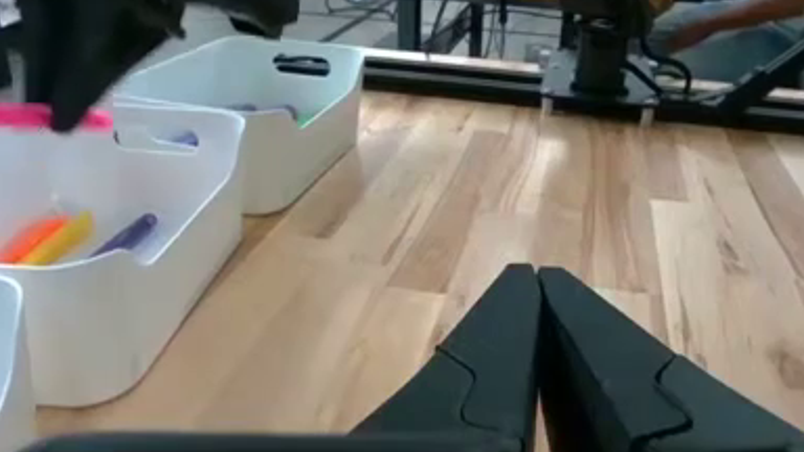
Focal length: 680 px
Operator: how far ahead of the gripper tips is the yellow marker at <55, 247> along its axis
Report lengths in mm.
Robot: The yellow marker at <55, 247> is 279mm ahead.
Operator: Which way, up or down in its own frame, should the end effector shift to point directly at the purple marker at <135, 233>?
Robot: Move the gripper down.
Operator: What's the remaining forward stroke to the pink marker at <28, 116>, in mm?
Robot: I'd say 227mm.
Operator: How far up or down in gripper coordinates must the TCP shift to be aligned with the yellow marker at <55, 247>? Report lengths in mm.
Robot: Shift 123mm down.
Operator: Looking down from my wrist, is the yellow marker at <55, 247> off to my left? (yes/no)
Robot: yes
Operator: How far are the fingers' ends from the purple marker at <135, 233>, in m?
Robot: My estimate: 0.409m.
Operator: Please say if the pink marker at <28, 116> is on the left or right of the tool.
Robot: Left, I think.
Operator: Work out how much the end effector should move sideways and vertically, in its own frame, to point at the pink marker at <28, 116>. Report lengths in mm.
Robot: The gripper should go 238mm left and 26mm down.
